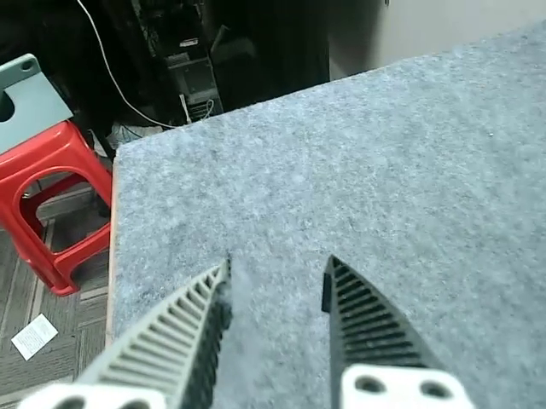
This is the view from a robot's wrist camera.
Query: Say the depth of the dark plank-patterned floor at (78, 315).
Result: About 104.8 cm
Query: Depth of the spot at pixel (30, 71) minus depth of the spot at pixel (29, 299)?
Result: About -29.2 cm
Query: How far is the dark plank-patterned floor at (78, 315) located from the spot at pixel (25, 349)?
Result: About 15.4 cm
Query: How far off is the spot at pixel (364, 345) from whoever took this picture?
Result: About 8.9 cm
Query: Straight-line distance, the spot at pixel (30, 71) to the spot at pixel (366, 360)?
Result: About 94.4 cm
